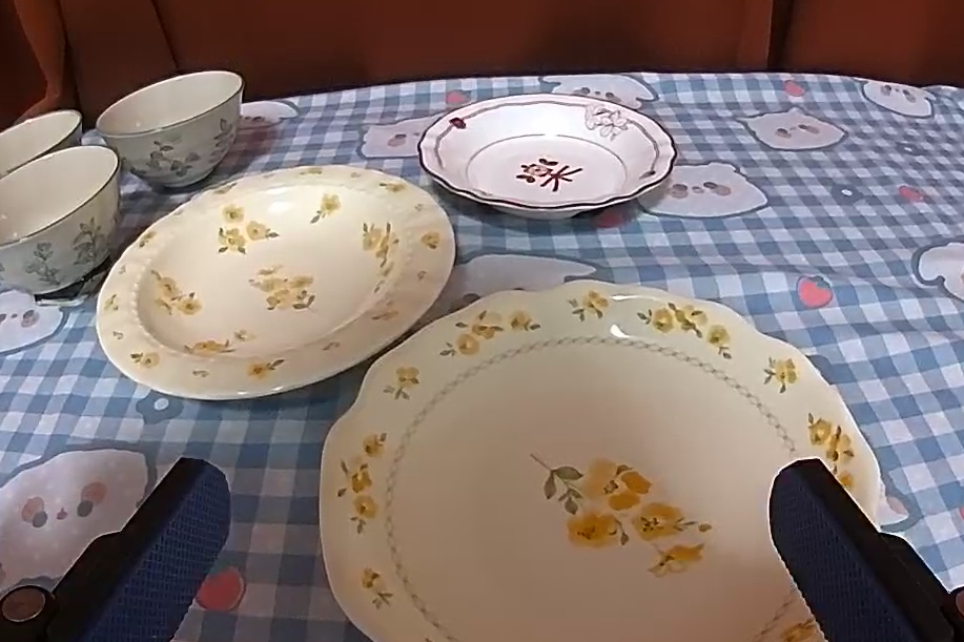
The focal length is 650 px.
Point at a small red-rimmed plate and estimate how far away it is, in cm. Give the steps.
Position in the image: (518, 154)
Opposite edges: (419, 156), (674, 156)
Span in the image = 674 − 419 = 255 px
Actual span ≈ 17.2 cm
Depth = focal length × actual span ÷ span in the image = 650 × 17.2 ÷ 255 = 43.8 cm
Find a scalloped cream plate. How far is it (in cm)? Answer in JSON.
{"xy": [280, 277], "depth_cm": 36.8}
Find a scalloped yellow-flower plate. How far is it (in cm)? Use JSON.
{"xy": [542, 515], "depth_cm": 24.4}
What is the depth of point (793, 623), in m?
0.185
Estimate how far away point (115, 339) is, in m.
0.287
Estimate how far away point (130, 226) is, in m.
0.435
